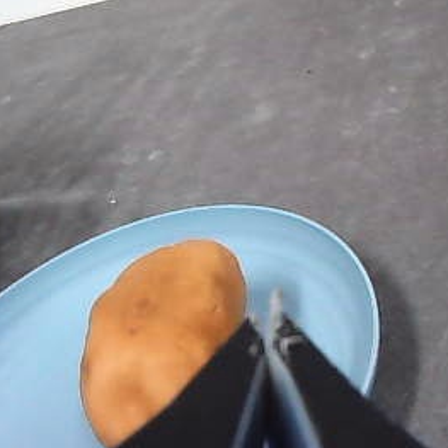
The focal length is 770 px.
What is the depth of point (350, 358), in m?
0.285
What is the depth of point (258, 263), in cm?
35.2
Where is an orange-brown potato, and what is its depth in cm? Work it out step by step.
Pixel: (174, 304)
Edges: (84, 404), (228, 249)
Span in the image = sqrt((228 - 84)**2 + (404 - 249)**2) = 212 px
Actual span ~ 7.9 cm
Depth = focal length * actual span / span in the image = 770 * 7.9 / 212 = 28.7 cm
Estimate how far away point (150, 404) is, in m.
0.247
